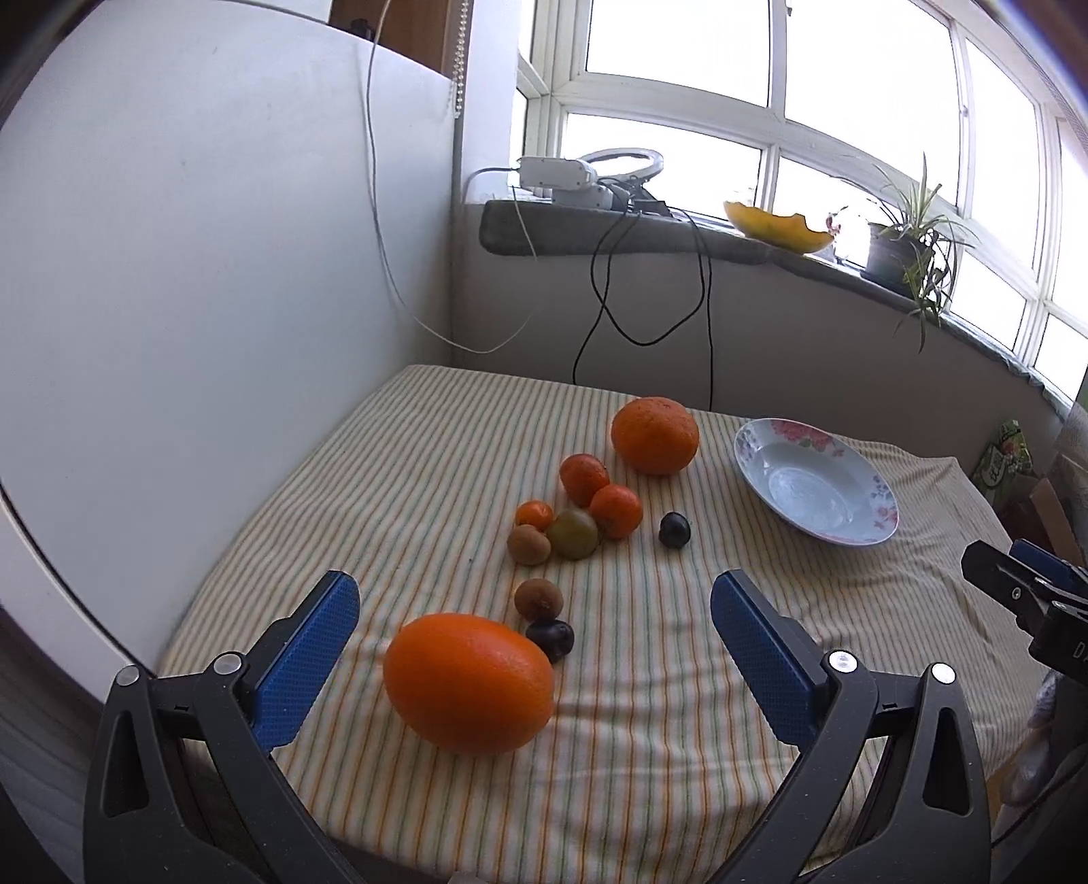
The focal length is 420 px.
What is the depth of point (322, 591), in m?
0.09
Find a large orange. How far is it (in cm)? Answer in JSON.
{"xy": [466, 683], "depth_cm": 13.3}
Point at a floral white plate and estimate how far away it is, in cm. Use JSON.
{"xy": [806, 474], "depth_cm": 33.8}
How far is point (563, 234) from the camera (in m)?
0.52
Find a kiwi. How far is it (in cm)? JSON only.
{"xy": [527, 545], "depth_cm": 24.6}
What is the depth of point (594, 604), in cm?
23.1
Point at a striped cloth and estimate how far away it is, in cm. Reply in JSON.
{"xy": [655, 766], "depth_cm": 14.8}
